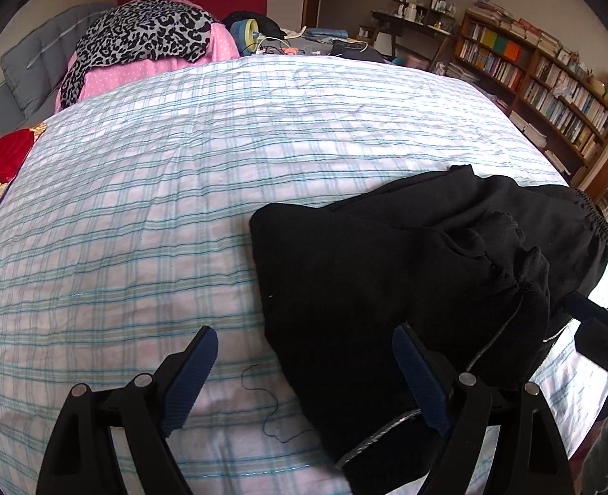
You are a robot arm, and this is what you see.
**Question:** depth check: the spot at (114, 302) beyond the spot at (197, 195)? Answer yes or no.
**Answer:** no

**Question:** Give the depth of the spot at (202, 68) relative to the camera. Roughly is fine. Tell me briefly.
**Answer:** About 42 cm.

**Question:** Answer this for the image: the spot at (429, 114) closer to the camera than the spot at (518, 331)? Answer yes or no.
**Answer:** no

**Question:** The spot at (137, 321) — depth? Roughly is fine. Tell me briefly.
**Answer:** 16 cm or so.

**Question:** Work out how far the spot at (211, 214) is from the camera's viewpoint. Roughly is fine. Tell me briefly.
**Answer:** Depth: 22 cm.

